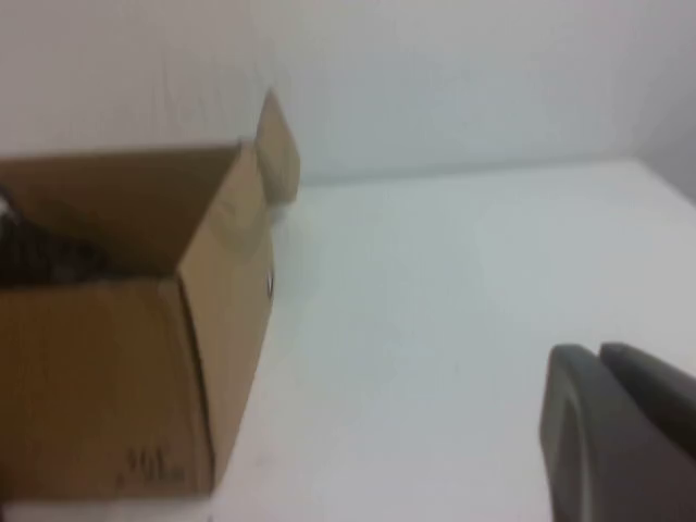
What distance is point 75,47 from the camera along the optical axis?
68.0 cm

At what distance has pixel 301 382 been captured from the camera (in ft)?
1.434

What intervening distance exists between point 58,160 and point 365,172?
35.6 cm

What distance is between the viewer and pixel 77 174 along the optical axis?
1.610ft

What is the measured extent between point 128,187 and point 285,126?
0.258m

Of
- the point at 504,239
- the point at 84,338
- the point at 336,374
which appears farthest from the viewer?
the point at 504,239

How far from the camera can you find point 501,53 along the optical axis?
2.254 ft

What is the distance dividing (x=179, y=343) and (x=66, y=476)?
0.110m

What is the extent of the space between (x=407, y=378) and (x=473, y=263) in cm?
17.8

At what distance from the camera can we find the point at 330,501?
34.0cm

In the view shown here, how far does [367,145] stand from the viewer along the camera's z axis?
0.736 metres

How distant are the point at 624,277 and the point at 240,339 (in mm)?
315

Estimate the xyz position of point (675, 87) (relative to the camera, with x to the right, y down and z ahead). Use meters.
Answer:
(0.360, -0.194, 0.706)

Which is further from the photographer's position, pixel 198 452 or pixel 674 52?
pixel 674 52

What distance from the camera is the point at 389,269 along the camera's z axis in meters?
0.579

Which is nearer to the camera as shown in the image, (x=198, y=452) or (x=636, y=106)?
(x=198, y=452)

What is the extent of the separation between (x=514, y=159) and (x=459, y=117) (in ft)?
0.271

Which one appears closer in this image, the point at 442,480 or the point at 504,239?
the point at 442,480

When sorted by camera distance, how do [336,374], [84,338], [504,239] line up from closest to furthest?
1. [84,338]
2. [336,374]
3. [504,239]

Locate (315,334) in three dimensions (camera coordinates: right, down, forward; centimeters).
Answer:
(-1.7, 5.0, 49.1)

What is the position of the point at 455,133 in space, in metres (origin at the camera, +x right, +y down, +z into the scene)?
(0.130, -0.151, 0.730)

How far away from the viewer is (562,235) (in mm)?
609

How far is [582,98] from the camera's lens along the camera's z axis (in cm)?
71.2
